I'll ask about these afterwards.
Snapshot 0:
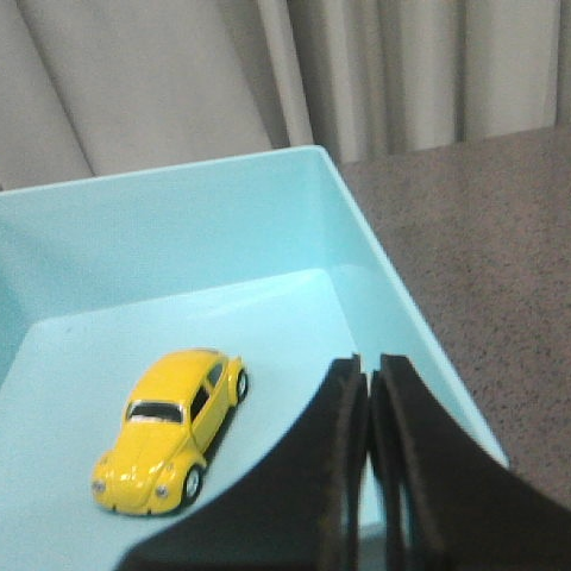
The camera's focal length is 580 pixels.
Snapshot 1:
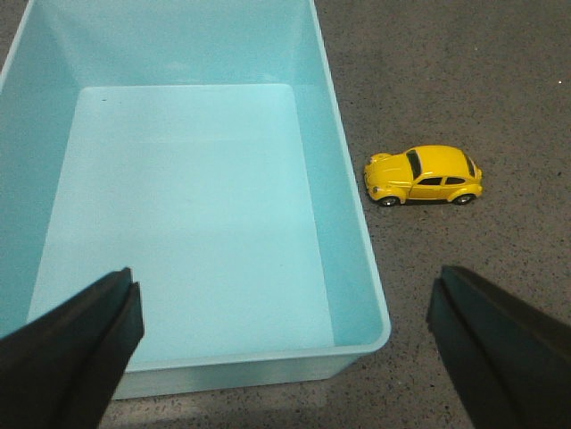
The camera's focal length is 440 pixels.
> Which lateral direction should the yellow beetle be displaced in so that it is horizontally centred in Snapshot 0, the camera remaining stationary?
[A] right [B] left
A
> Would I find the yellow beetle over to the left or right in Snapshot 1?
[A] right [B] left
A
